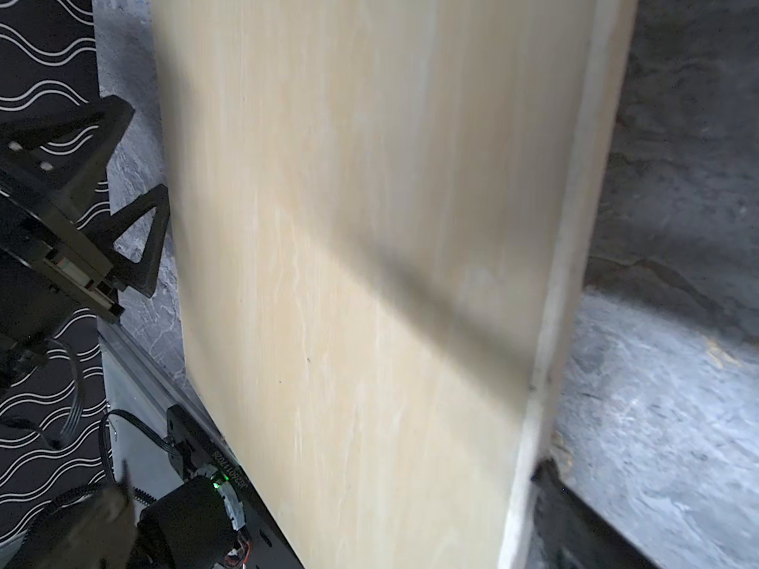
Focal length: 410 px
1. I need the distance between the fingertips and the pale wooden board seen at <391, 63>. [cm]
11.0 centimetres
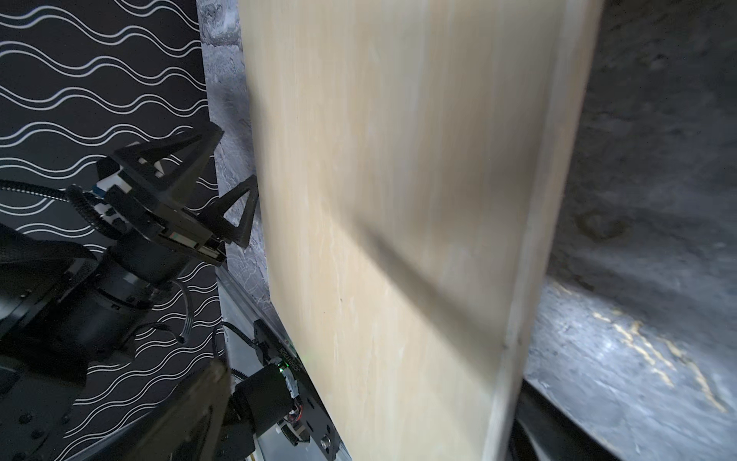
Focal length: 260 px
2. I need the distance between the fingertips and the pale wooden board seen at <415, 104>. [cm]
9.0 centimetres
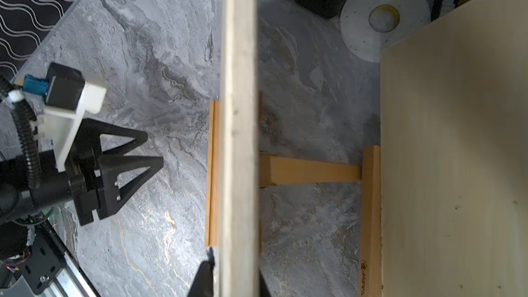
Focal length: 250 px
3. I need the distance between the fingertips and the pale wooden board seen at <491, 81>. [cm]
25.8 centimetres
